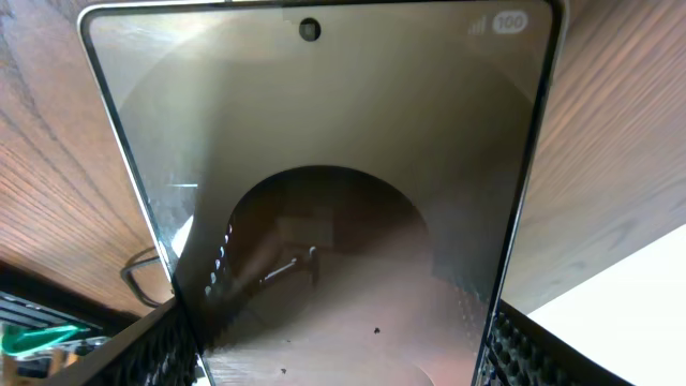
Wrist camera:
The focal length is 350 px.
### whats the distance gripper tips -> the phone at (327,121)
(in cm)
It's 5.6 cm.

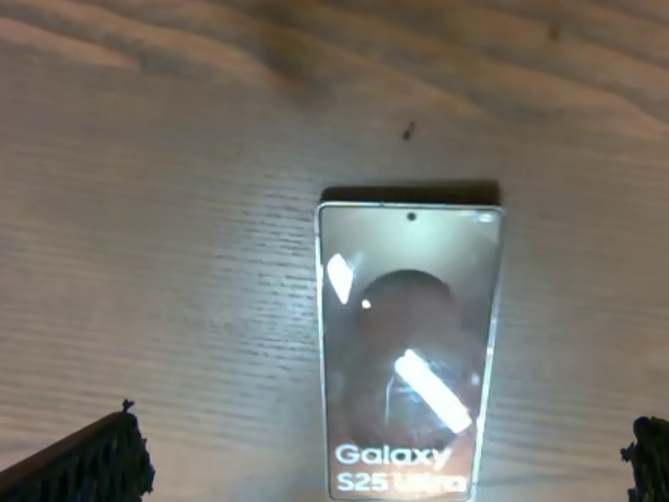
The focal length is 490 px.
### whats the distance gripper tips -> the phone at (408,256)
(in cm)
It's 11.8 cm.

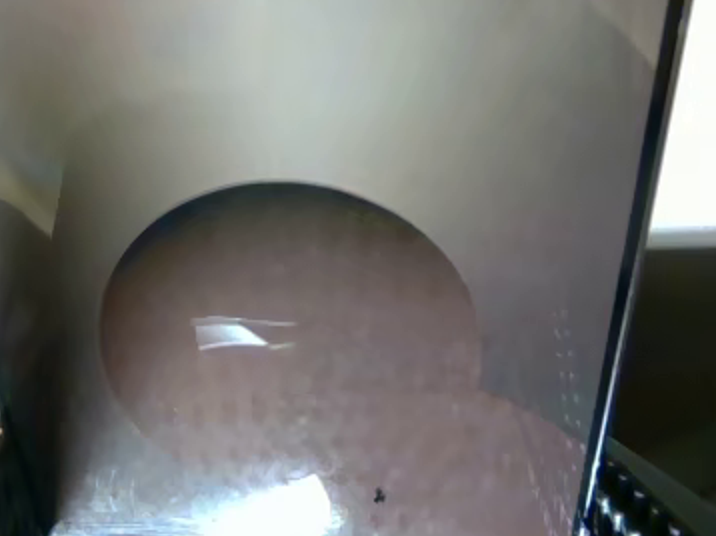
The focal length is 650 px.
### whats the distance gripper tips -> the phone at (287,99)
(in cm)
It's 5.5 cm.

